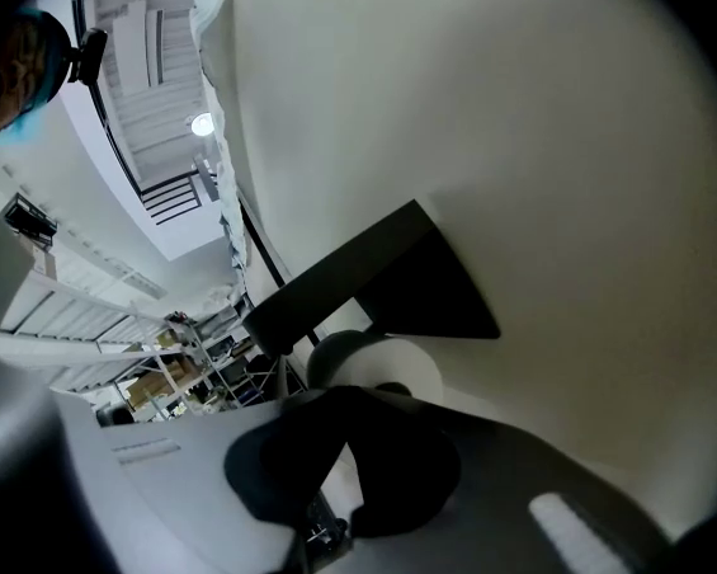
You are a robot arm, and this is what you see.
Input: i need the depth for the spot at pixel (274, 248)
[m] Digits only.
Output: 0.671
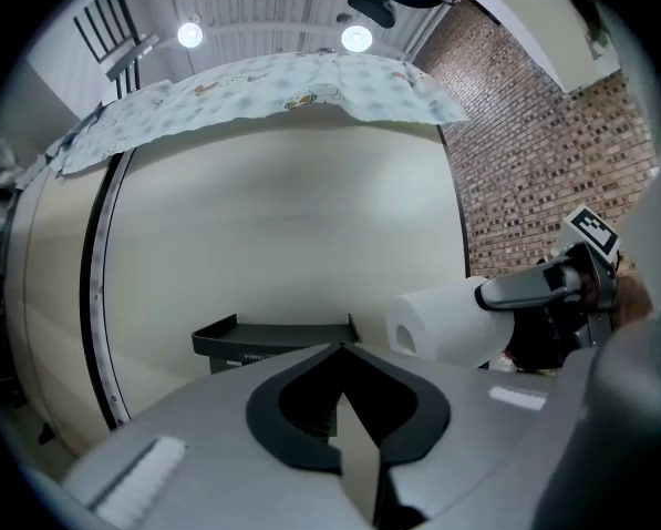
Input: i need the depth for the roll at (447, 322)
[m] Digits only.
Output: 0.112
